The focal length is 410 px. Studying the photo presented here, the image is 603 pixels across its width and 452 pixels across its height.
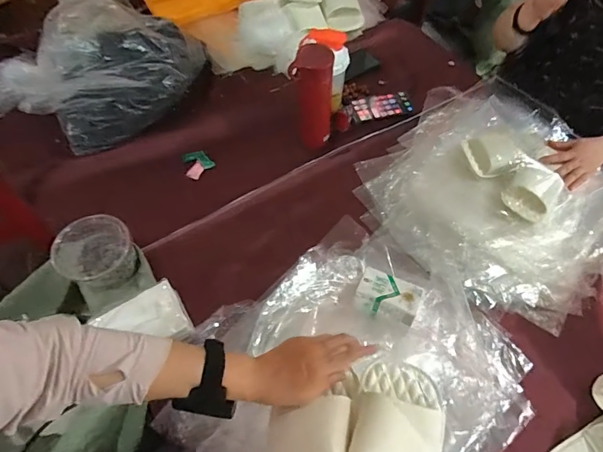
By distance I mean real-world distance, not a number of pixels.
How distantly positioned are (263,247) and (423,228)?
30.2 centimetres

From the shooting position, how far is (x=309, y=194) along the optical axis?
2.716 feet

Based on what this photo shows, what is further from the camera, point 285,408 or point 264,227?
point 264,227

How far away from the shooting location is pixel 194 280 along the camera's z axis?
2.460ft

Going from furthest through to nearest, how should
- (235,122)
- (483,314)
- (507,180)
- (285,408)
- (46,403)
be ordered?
1. (235,122)
2. (507,180)
3. (483,314)
4. (285,408)
5. (46,403)

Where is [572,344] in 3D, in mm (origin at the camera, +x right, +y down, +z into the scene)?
(476, 209, 658)

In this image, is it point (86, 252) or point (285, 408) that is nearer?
point (285, 408)

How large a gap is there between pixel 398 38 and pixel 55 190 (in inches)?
32.06

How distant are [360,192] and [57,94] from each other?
0.59 meters

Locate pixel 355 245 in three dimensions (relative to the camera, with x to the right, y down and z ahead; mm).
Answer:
(104, 37, 764)

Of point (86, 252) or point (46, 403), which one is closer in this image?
point (46, 403)

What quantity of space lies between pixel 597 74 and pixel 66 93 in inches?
43.35

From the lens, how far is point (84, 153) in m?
0.87

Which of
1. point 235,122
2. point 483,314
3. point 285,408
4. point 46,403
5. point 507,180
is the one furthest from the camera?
point 235,122

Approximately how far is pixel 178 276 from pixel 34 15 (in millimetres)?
725

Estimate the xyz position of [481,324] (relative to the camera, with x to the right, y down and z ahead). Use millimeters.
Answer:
(314, 171, 675)

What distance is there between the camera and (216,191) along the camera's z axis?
858 mm

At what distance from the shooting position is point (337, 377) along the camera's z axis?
0.51 metres

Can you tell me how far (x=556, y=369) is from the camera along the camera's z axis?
0.64 meters

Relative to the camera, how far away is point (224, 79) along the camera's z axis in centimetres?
96.9

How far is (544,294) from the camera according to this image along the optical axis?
688mm

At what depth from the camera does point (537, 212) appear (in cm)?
73.9

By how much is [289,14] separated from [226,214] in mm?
524
